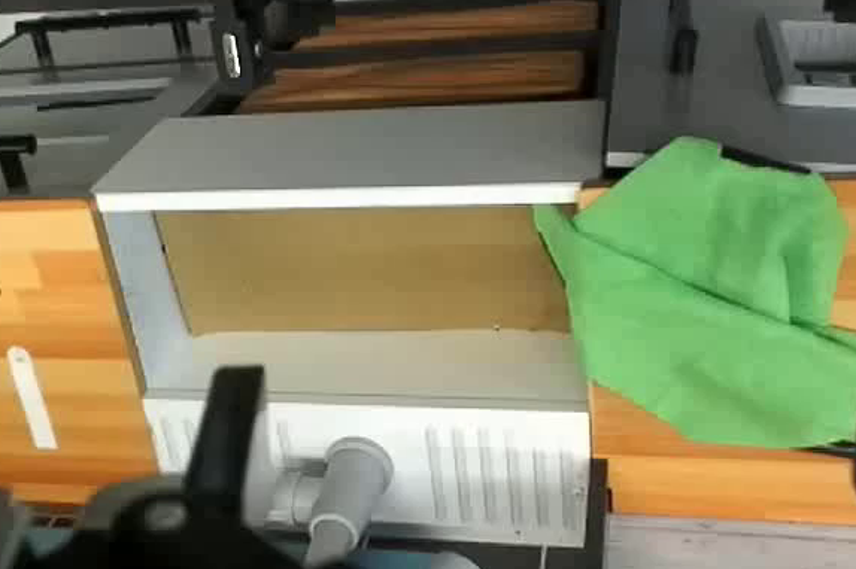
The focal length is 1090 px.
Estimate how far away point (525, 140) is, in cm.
74.6
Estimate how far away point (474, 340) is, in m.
0.844
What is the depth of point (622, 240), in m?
0.666
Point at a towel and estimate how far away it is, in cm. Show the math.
Pixel: (712, 312)
Endpoints: (707, 140), (810, 445)
Size in pixels = √((810 − 707)² + (445 − 140)²) = 322 px
Physical size ≈ 20.2 cm
Distance from the camera = focal length × physical size ÷ size in pixels = 1090 × 20.2 ÷ 322 = 68.4 cm
